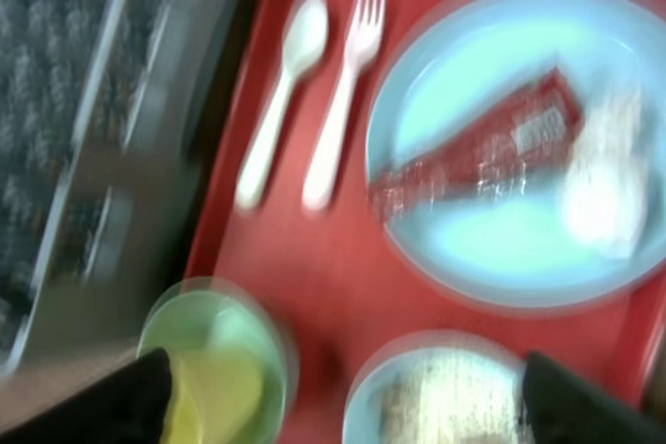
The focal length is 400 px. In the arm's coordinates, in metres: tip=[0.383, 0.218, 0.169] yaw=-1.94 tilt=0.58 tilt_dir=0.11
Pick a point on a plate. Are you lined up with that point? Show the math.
Plate: at (493, 248)
Where the gripper would land: (425, 294)
Offset right in the picture ≈ 0.042 m
Offset up in the picture ≈ 0.030 m
Picture right, in the arm's axes = (cos(yaw), sin(yaw)) = (cos(-1.94), sin(-1.94)) = (-0.361, -0.933)
Picture up, in the arm's axes = (-sin(yaw), cos(yaw)) = (0.933, -0.361)
Move = offset right * picture right + offset up * picture up = 0.042 * (-0.361, -0.933) + 0.030 * (0.933, -0.361) = (0.013, -0.050) m
Goal = tip + move = (0.383, 0.218) + (0.013, -0.050) = (0.396, 0.168) m
Length of the move = sqrt(0.013^2 + (-0.050)^2) = 0.052 m
Lined up (within 0.02 m)? 0.052 >= 0.02, so no
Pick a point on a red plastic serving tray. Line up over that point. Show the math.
Red plastic serving tray: at (321, 269)
Where the gripper would land: (425, 294)
Offset right in the picture ≈ -0.073 m
Offset up in the picture ≈ 0.015 m
Picture right, in the arm's axes = (cos(yaw), sin(yaw)) = (cos(-1.94), sin(-1.94)) = (-0.361, -0.933)
Picture up, in the arm's axes = (-sin(yaw), cos(yaw)) = (0.933, -0.361)
Move = offset right * picture right + offset up * picture up = -0.073 * (-0.361, -0.933) + 0.015 * (0.933, -0.361) = (0.040, 0.063) m
Goal = tip + move = (0.383, 0.218) + (0.040, 0.063) = (0.423, 0.281) m
Length of the move = sqrt(0.040^2 + 0.063^2) = 0.075 m
Already lined up (within 0.02 m)? 0.075 >= 0.02, so no
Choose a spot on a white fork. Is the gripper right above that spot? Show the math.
White fork: at (363, 43)
Where the gripper would land: (425, 294)
Offset right in the picture ≈ -0.040 m
Offset up in the picture ≈ 0.170 m
Picture right, in the arm's axes = (cos(yaw), sin(yaw)) = (cos(-1.94), sin(-1.94)) = (-0.361, -0.933)
Picture up, in the arm's axes = (-sin(yaw), cos(yaw)) = (0.933, -0.361)
Move = offset right * picture right + offset up * picture up = -0.040 * (-0.361, -0.933) + 0.170 * (0.933, -0.361) = (0.173, -0.024) m
Goal = tip + move = (0.383, 0.218) + (0.173, -0.024) = (0.556, 0.194) m
Length of the move = sqrt(0.173^2 + (-0.024)^2) = 0.175 m
Lined up (within 0.02 m)? 0.175 >= 0.02, so no
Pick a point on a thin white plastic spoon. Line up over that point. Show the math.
Thin white plastic spoon: at (307, 31)
Where the gripper would land: (425, 294)
Offset right in the picture ≈ -0.080 m
Offset up in the picture ≈ 0.185 m
Picture right, in the arm's axes = (cos(yaw), sin(yaw)) = (cos(-1.94), sin(-1.94)) = (-0.361, -0.933)
Picture up, in the arm's axes = (-sin(yaw), cos(yaw)) = (0.933, -0.361)
Move = offset right * picture right + offset up * picture up = -0.080 * (-0.361, -0.933) + 0.185 * (0.933, -0.361) = (0.201, 0.008) m
Goal = tip + move = (0.383, 0.218) + (0.201, 0.008) = (0.584, 0.226) m
Length of the move = sqrt(0.201^2 + 0.008^2) = 0.201 m
Already lined up (within 0.02 m)? 0.201 >= 0.02, so no
